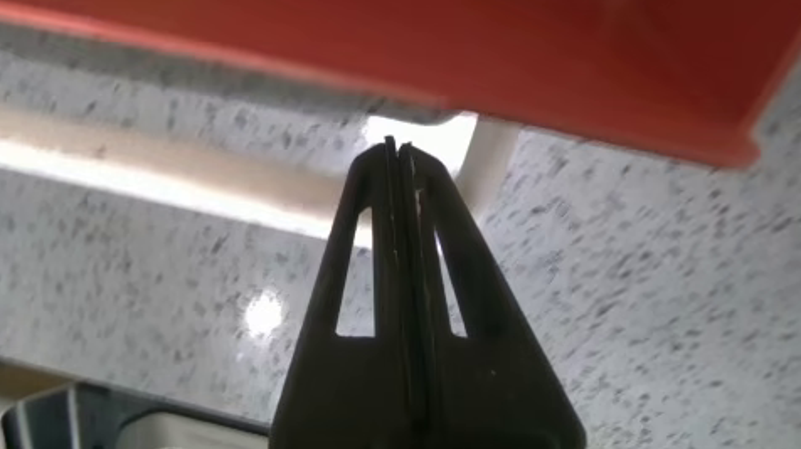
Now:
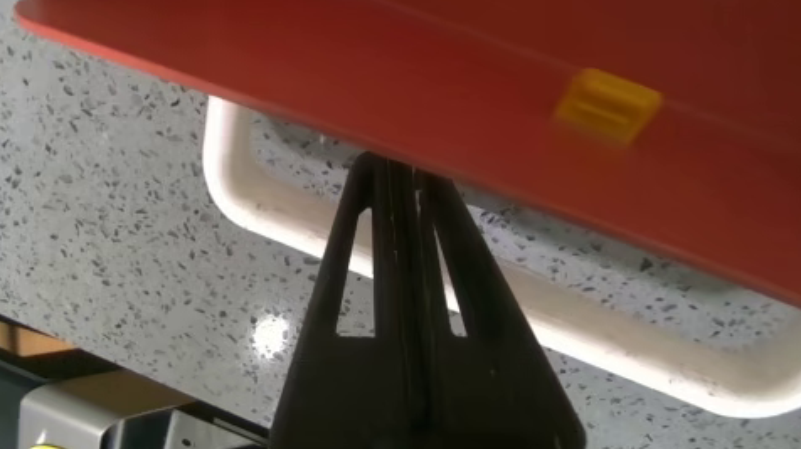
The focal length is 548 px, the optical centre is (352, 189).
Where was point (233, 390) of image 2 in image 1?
[69, 355]
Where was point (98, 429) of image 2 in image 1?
out of view
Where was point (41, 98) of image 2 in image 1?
out of view
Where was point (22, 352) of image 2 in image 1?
out of view
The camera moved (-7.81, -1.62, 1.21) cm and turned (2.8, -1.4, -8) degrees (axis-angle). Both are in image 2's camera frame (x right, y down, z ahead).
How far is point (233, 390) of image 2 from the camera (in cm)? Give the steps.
Match in image 1: (69, 355)
Lens distortion: small
Without the rotation = (69, 355) rotated by (-2.8, 1.4, 8) degrees = (60, 342)
Shift in x = 60 - 233 = -173 px
Pixels from centre = 60 - 352 = -292 px
Depth = (focal length · move right - pixels from centre · move ahead) / shift = (548 · (-7.81) - (-292) · 1.21) / (-173) = (-4279.88 - (-353.32)) / (-173) = -3926.56 / (-173) = 22.7 cm
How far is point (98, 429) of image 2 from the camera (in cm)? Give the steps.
Match in image 1: out of view, so can't triangulate
Depth by eye ≈ 30.5 cm
